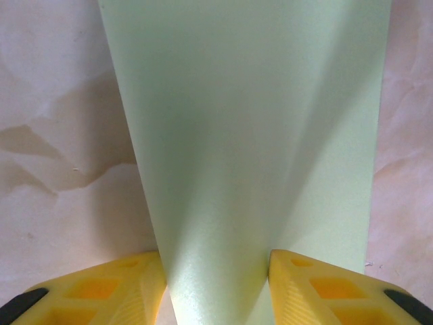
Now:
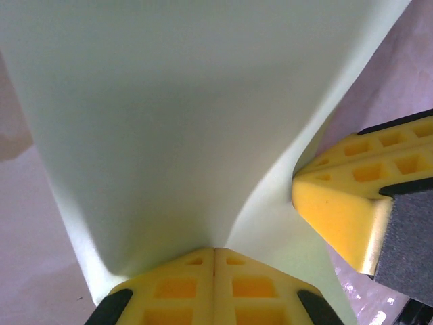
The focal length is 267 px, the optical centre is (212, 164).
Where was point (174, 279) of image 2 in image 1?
moved
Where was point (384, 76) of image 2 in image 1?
out of view
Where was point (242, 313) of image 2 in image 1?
on the gripper
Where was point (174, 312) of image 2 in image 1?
on the gripper
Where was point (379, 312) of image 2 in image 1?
out of view
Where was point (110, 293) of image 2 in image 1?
on the gripper
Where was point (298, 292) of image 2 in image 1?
on the gripper
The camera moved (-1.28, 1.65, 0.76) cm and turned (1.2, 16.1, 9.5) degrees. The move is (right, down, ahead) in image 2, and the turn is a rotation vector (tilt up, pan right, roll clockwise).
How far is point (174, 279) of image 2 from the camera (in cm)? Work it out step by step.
Same point in image 1: it moved, so can't triangulate
Depth ≈ 7.2 cm
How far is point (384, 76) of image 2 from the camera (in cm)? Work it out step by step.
Same point in image 1: out of view, so can't triangulate
Depth ≈ 14.2 cm
